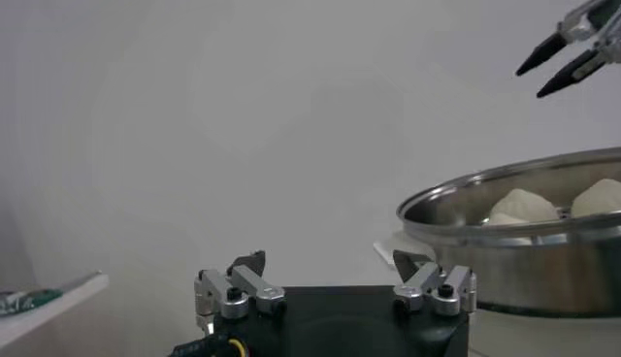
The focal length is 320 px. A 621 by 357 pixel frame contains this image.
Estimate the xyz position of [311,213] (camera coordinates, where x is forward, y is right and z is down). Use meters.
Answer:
(0.664, -0.003, 0.067)

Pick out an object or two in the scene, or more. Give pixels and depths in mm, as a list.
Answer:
- steamer (514, 262): 241 mm

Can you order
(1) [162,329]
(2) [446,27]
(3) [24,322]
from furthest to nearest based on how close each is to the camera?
(1) [162,329], (2) [446,27], (3) [24,322]

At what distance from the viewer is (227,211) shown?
2.182 feet

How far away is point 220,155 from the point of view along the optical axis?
0.656m

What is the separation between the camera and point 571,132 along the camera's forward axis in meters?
0.637

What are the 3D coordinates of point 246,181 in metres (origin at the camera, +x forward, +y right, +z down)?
(0.659, -0.138, 0.001)

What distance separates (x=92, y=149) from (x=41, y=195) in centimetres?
15.1

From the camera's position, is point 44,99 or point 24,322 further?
point 44,99

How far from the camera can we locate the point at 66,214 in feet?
2.199

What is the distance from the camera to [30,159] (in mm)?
663

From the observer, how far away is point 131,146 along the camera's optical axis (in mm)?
657

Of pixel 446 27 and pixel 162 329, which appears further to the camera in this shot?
pixel 162 329

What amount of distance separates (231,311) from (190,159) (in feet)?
1.845

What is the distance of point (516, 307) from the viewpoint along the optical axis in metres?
0.249

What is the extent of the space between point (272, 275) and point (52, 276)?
18.70 inches

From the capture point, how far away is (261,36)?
63.4 cm

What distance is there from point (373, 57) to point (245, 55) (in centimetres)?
25.5
